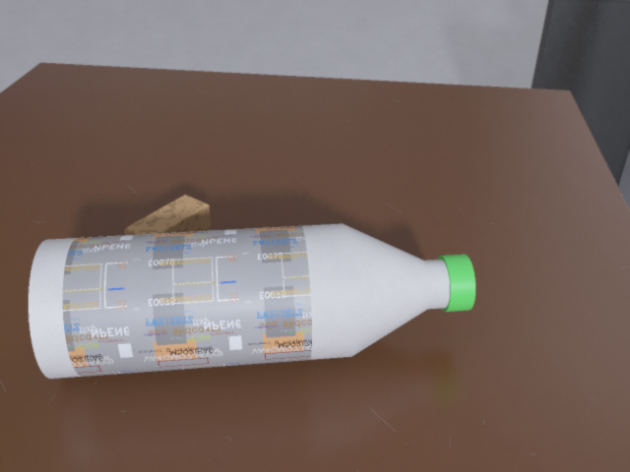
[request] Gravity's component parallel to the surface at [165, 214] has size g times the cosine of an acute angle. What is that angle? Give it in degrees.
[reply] 90
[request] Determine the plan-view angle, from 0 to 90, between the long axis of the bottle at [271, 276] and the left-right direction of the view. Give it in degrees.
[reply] 6
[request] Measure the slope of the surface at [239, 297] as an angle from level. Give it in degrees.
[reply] 52
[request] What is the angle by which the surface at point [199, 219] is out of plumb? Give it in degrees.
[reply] 0
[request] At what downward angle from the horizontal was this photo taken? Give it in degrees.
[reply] 34
